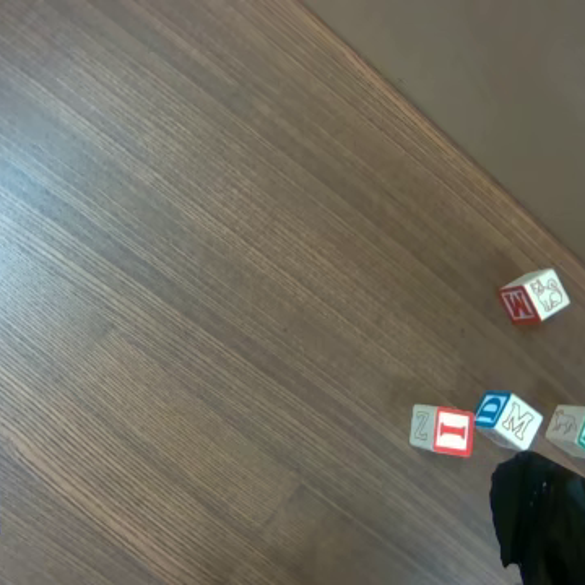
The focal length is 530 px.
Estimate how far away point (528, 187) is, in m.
0.414
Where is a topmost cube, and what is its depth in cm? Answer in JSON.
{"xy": [535, 298], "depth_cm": 38.5}
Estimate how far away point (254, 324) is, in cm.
36.8
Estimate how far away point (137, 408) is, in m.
0.343
